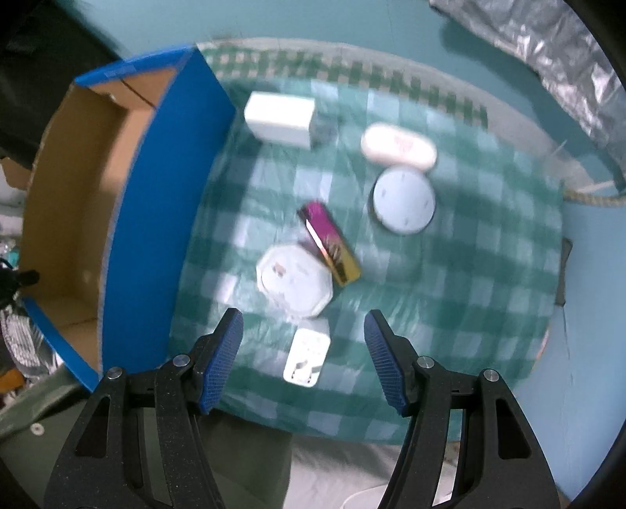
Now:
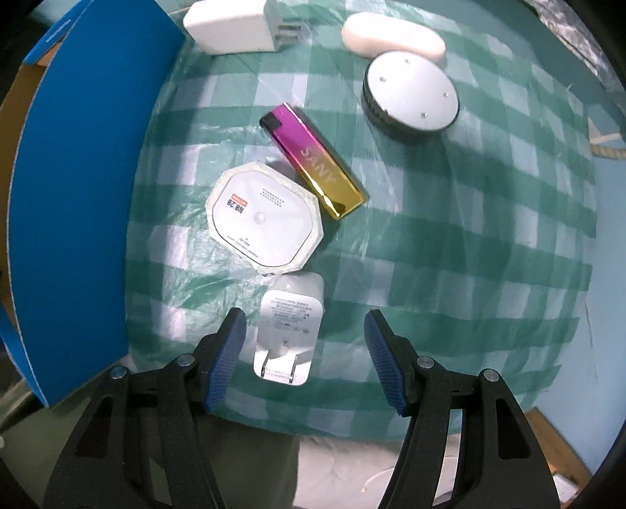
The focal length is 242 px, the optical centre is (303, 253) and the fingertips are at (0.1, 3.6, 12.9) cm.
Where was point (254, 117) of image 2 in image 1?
[291, 204]
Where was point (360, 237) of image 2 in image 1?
[355, 298]
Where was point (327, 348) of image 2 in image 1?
[327, 368]
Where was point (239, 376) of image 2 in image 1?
[260, 384]
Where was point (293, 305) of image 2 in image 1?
[313, 338]
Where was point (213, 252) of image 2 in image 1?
[254, 297]
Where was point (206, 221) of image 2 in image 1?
[254, 277]
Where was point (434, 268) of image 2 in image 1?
[403, 319]
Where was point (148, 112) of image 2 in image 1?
[205, 177]
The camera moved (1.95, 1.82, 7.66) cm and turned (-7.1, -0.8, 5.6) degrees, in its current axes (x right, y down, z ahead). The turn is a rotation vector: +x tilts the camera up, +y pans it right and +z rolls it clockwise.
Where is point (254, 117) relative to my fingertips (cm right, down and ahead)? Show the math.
Match in image 1: (291, 204)
Lens distortion: too large to triangulate
Estimated depth ~ 14.1 cm
Right of the camera ~ -3.3 cm
Down from the camera ~ -9.1 cm
Offset = (right, down, depth) - fingertips = (-3.3, -9.1, 14.1) - (0.1, 3.6, 12.9) = (-3.4, -12.7, 1.2) cm
Would the fingertips close on that exact spot? no
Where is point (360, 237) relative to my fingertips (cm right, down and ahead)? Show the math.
Match in image 1: (355, 298)
Lens distortion: too large to triangulate
Estimated depth ~ 14.4 cm
Right of the camera = (x - centre x) * depth / focal length = (360 - 303) * 14.4 / 242 = 3.4 cm
Down from the camera = (y - centre y) * depth / focal length = (237 - 253) * 14.4 / 242 = -1.0 cm
Offset = (right, down, depth) - fingertips = (3.4, -1.0, 14.4) - (0.1, 3.6, 12.9) = (3.3, -4.6, 1.5) cm
Would the fingertips close on that exact spot? no
